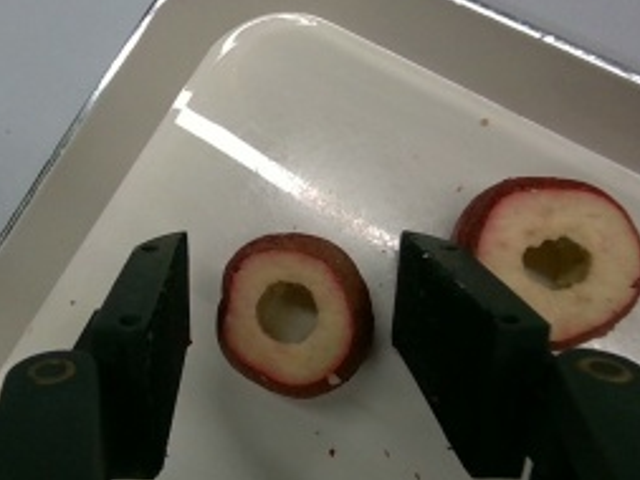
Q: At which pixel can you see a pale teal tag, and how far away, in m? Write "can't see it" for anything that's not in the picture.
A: can't see it
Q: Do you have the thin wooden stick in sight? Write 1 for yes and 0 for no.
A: 0
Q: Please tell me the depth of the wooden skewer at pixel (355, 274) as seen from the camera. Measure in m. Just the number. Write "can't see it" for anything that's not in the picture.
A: can't see it
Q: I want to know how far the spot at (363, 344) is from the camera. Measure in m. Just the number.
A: 0.10
